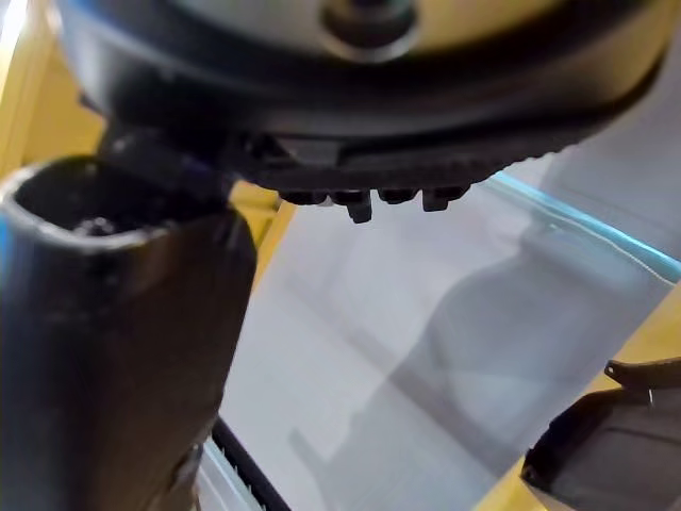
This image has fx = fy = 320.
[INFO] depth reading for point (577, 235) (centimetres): 73.2
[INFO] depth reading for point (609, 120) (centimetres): 5.5
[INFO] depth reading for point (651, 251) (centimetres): 66.9
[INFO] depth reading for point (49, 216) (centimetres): 4.3
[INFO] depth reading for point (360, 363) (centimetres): 98.3
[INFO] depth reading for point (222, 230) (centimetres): 5.6
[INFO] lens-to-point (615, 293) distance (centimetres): 70.0
